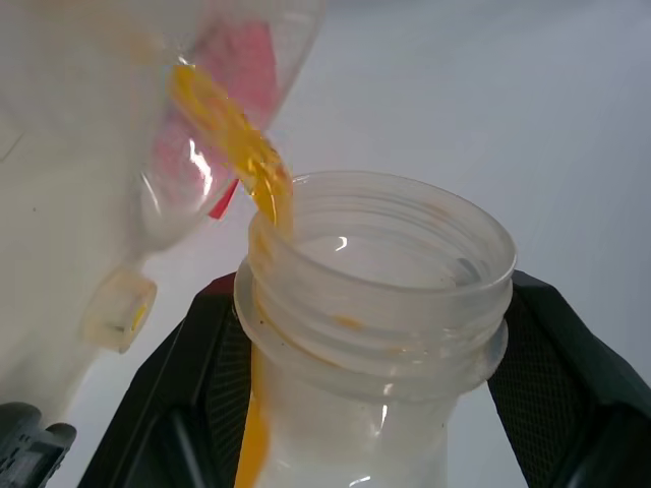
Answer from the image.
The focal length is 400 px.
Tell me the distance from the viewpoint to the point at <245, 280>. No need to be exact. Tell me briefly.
That's 7 cm.

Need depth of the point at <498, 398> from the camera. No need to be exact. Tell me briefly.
8 cm or so.

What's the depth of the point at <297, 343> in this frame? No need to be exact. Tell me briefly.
7 cm from the camera.

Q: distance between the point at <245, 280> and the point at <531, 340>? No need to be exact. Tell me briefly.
About 5 cm, straight-line.

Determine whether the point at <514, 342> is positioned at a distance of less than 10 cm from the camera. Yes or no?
yes

